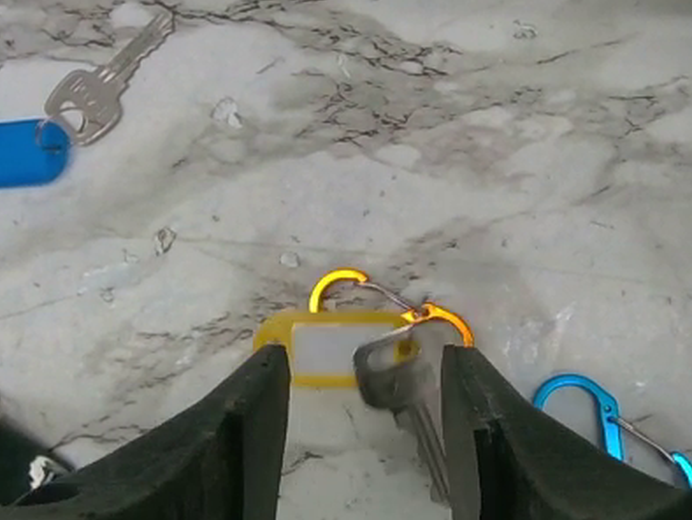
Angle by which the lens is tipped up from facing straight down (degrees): 13
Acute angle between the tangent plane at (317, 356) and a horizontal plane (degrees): 8
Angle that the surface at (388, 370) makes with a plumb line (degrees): 80
